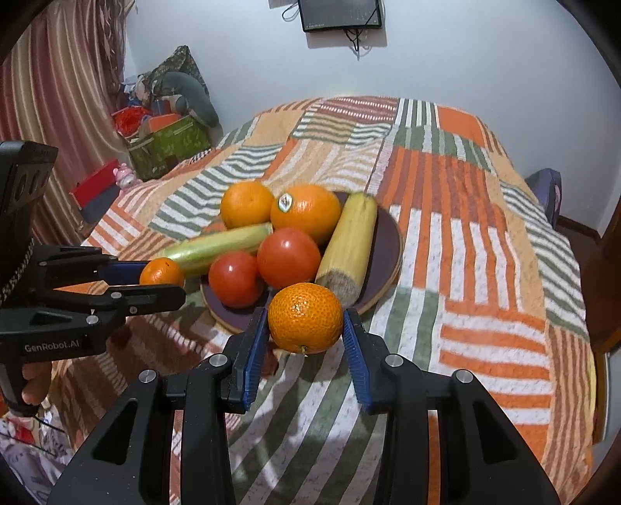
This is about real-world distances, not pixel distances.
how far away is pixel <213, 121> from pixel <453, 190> about 159.3 centimeters
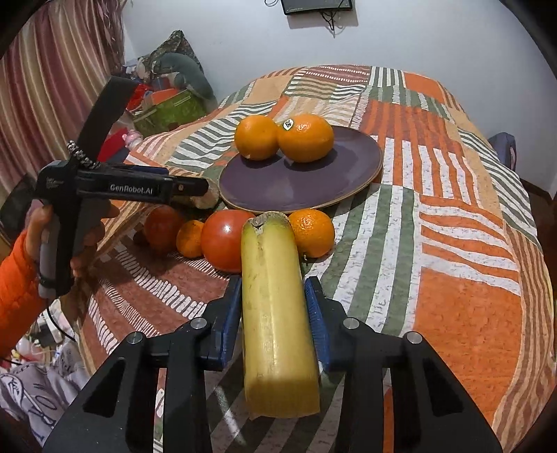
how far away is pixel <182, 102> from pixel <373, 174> about 162.2 centimeters
